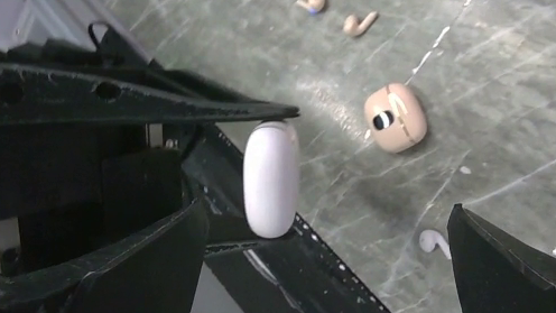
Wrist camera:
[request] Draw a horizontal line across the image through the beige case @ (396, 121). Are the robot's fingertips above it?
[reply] no
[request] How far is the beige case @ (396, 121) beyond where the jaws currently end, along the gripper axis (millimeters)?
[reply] 168
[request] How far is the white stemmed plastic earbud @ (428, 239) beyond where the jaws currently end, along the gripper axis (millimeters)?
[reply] 98
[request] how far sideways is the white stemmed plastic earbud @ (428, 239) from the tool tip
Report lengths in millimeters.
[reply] right: 75
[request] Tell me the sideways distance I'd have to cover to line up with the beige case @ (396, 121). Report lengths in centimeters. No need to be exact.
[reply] right: 5
